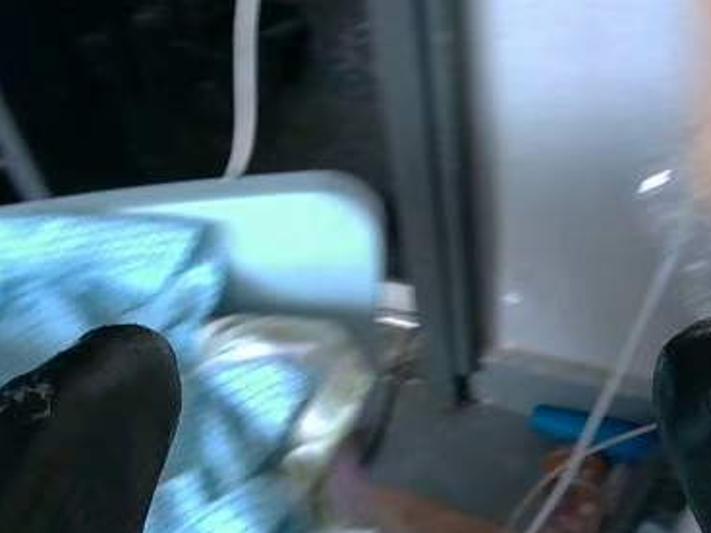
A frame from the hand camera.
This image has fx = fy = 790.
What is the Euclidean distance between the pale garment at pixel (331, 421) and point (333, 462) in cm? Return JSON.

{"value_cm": 1.9}

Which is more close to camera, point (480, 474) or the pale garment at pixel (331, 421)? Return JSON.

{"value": "pale garment at pixel (331, 421)"}

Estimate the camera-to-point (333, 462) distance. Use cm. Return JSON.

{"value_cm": 32.4}

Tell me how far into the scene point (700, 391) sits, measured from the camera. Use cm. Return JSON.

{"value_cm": 8.8}

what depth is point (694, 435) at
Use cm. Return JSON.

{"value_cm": 9.0}

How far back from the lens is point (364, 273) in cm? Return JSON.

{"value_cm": 42.6}

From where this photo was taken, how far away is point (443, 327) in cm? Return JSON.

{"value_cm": 93.1}

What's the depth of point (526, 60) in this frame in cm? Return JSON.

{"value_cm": 75.8}

